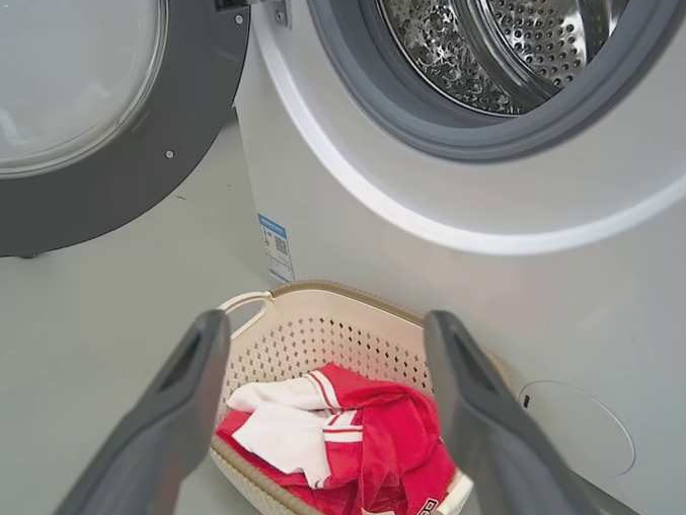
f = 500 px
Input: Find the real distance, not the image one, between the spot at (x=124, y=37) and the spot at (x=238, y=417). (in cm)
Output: about 36.8 centimeters
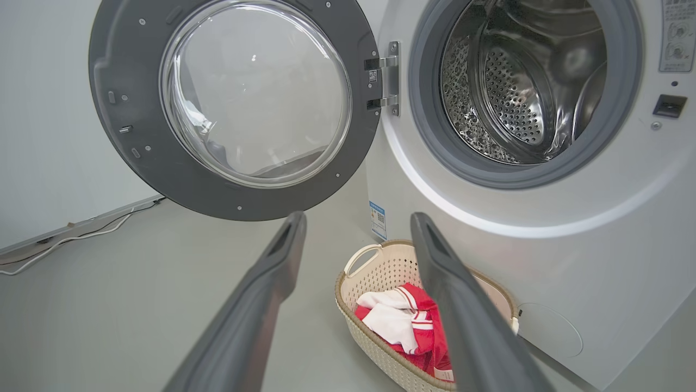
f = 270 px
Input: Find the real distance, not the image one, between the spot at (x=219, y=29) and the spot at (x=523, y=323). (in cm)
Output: about 69.5 centimeters
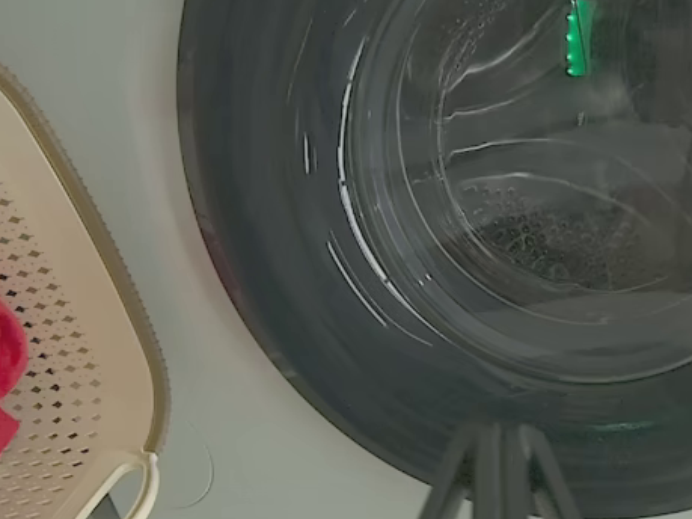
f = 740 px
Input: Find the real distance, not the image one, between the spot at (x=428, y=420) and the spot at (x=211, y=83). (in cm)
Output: about 24.4 centimeters
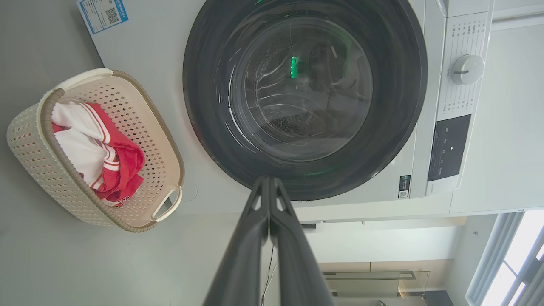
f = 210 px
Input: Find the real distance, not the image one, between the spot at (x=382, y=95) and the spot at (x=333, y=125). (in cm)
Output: about 11.1 centimeters
